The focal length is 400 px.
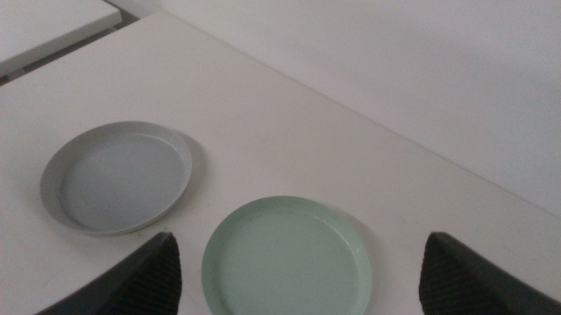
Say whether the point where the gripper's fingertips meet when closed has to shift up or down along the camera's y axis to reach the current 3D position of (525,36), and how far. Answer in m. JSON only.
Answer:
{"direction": "up", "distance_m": 0.156}

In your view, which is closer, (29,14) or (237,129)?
(237,129)

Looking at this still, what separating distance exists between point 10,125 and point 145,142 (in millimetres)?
202

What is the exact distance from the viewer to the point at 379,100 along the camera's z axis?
594 mm

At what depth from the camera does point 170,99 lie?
635 mm

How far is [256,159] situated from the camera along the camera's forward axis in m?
0.561

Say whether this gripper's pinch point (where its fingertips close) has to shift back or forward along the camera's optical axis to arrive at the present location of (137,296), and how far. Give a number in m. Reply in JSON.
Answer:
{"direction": "back", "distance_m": 0.031}

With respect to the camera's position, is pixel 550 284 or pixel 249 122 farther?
pixel 249 122

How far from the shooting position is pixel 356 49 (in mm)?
564

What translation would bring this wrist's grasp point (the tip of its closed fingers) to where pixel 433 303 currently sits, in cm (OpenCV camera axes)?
(3.5, 0.9, -1.0)

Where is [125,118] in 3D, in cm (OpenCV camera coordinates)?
(-23.4, -5.7, 60.1)

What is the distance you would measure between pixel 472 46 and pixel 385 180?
19.9 centimetres

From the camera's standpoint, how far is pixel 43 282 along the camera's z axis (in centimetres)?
43.5

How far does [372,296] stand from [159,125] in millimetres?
365

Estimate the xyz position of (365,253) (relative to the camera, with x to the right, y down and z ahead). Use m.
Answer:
(0.099, 0.112, 0.461)

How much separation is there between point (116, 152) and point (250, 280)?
26.8cm

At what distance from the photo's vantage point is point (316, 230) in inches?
19.25

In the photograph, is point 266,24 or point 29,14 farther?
point 29,14

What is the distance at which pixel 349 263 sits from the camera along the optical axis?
46.3 cm

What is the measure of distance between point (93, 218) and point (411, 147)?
44.6cm

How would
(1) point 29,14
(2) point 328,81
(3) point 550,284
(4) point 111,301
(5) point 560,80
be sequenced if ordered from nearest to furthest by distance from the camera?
(4) point 111,301 → (5) point 560,80 → (3) point 550,284 → (2) point 328,81 → (1) point 29,14

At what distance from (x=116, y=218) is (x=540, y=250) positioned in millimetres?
524

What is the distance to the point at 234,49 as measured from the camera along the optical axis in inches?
28.95

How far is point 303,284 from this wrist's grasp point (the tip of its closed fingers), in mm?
344

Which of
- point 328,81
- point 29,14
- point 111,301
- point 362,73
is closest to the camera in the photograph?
point 111,301

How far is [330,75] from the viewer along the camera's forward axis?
0.628m

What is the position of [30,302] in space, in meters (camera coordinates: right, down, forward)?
(-0.265, 0.155, 0.420)
